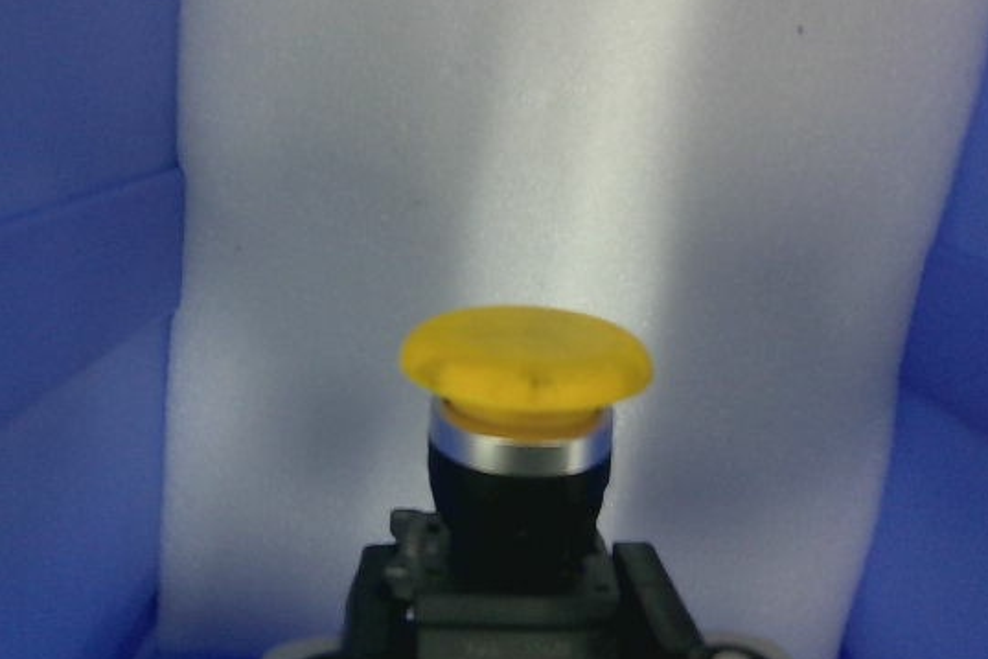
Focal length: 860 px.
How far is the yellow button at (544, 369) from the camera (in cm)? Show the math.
True size: about 4.4 cm
Edges: (402, 369), (652, 369)
Size in the image = 652 - 402 = 250 px
Distance from the camera = focal length * true size / size in the image = 860 * 4.4 / 250 = 15.1 cm
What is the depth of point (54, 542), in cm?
16.6
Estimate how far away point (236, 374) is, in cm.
21.5
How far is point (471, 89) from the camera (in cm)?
19.9
